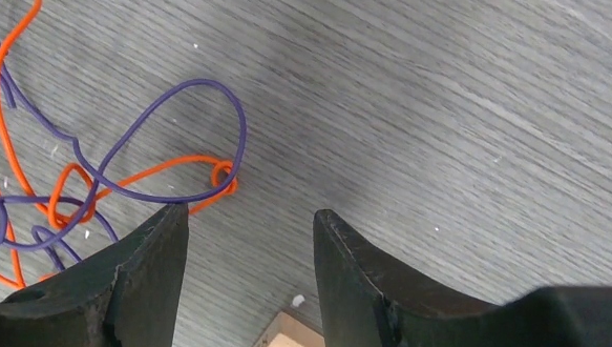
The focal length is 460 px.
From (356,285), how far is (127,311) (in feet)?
0.139

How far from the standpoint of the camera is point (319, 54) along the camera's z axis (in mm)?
149

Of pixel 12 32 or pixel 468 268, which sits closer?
pixel 12 32

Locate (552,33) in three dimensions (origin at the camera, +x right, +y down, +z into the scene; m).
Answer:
(0.077, -0.044, 0.150)

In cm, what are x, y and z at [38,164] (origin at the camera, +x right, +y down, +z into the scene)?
(-9.6, -0.3, 15.3)

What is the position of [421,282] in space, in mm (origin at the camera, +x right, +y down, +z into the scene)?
(22, 21, 89)

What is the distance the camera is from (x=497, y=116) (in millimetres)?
155

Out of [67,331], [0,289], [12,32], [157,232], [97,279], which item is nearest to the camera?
[67,331]

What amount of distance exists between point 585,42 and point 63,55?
170 millimetres

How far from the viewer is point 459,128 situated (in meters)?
0.156

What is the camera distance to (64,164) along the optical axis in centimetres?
15.3

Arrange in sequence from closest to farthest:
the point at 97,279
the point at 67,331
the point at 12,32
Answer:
the point at 67,331 → the point at 97,279 → the point at 12,32

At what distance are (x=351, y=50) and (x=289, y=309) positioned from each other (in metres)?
0.094

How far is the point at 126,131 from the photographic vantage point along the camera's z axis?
0.150 m

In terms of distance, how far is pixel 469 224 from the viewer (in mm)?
163

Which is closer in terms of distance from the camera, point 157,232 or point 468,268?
point 157,232

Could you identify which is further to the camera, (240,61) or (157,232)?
(240,61)

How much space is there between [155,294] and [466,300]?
0.065 meters

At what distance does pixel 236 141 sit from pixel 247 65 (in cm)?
2.6

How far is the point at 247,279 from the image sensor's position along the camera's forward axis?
0.164 metres

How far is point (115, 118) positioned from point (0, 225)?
5.6 centimetres

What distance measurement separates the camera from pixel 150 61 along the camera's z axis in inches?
5.78

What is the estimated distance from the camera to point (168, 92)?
0.147m
